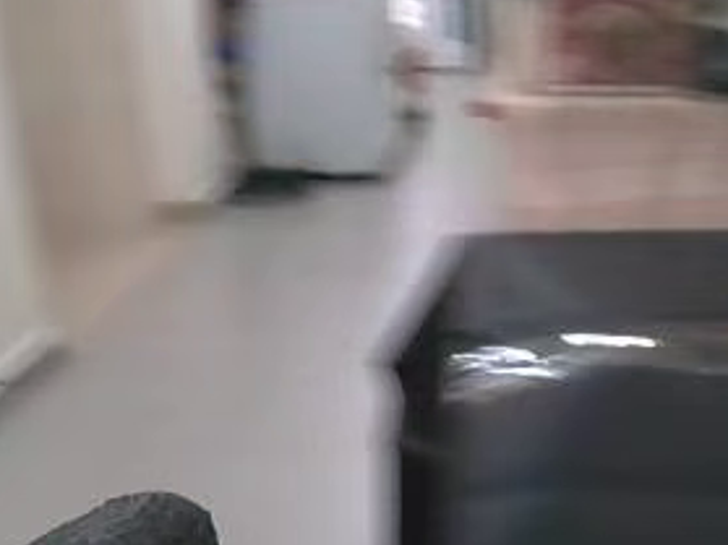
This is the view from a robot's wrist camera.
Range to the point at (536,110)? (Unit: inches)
50.1 inches
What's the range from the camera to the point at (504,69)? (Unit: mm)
1344 millimeters
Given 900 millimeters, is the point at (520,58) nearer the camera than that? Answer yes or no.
no
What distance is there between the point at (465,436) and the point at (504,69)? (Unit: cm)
100.2 centimeters
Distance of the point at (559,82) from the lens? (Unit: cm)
130.0 centimeters
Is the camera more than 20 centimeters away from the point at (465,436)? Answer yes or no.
yes
